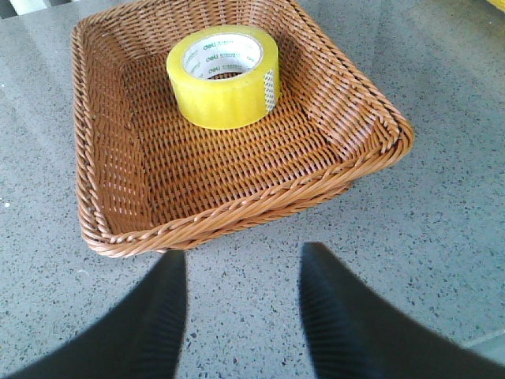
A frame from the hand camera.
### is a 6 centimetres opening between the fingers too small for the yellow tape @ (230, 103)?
yes

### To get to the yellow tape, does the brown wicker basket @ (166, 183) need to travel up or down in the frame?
up

